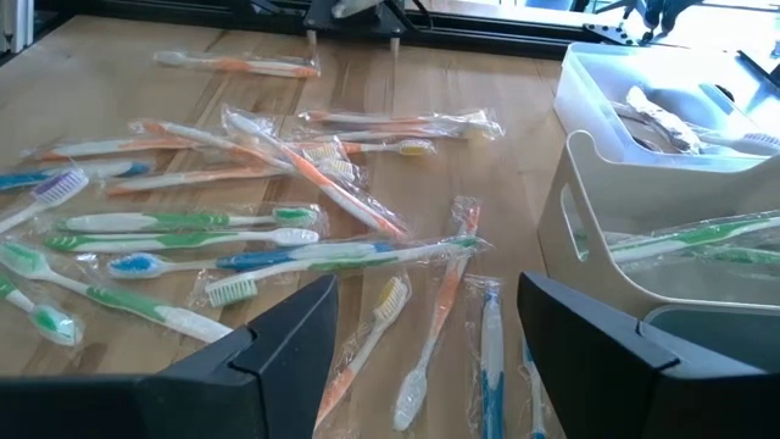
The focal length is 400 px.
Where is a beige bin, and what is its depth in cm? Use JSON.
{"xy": [622, 199], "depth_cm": 31.8}
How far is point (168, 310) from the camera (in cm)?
23.9
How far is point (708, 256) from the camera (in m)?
0.26
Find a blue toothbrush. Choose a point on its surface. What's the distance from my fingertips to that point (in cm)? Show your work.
Where the fingertips would meet: pixel (436, 287), depth ≈ 10.9 cm
Blue toothbrush: pixel (139, 266), depth ≈ 25.1 cm
Ahead = object depth - fingertip depth = 25.1 - 10.9 = 14.2 cm
Right of the fingertips ≈ -17.6 cm
Down from the fingertips ≈ 1.2 cm
Total distance = sqrt(ahead^2 + right^2 + down^2) = sqrt(14.2^2 + (-17.6)^2 + 1.2^2) = 22.6 cm
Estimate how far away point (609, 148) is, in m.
0.33
